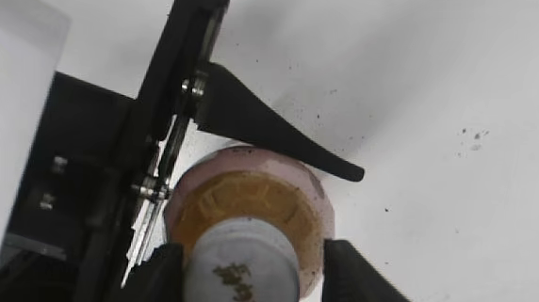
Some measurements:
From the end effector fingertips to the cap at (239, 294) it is 0.9 cm.
